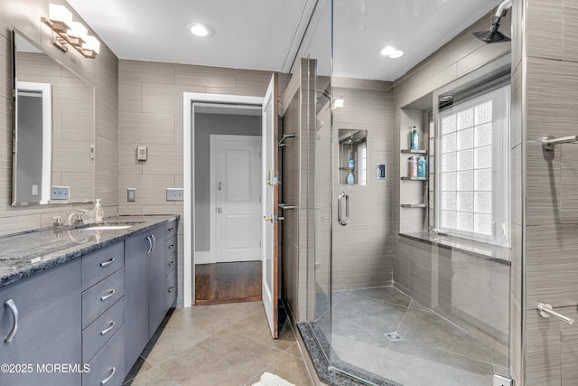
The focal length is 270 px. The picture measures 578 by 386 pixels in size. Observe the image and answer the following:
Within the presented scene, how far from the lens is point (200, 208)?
4.25 meters

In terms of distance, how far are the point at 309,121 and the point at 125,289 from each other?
1635 mm

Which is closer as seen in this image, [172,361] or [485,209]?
[485,209]

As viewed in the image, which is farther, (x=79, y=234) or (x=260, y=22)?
(x=260, y=22)

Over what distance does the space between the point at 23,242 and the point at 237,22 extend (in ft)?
6.46

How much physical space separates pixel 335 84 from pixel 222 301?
91.9 inches

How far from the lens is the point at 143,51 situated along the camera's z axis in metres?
2.52

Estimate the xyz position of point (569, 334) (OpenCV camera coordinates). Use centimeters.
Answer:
(109, 55, 105)

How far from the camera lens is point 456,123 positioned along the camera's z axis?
1.40 metres

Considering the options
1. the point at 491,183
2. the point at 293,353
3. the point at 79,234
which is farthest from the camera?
the point at 293,353

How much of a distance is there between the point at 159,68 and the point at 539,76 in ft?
9.52

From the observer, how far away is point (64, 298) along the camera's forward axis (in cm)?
101

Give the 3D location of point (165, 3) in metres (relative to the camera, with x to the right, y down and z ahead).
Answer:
(-0.86, -1.33, 1.89)

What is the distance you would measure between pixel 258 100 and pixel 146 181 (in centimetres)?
139

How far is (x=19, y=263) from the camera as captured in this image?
89 centimetres

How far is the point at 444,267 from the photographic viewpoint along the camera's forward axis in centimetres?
149

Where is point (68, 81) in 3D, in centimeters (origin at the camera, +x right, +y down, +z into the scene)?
(-158, -79, 193)

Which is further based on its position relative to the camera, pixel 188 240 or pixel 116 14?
pixel 188 240

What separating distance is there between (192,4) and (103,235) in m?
1.65

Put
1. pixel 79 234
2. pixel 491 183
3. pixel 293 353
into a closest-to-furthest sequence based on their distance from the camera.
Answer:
pixel 491 183 → pixel 79 234 → pixel 293 353

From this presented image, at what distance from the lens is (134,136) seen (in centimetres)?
265

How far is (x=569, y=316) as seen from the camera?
105cm

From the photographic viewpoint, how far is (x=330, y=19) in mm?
1768
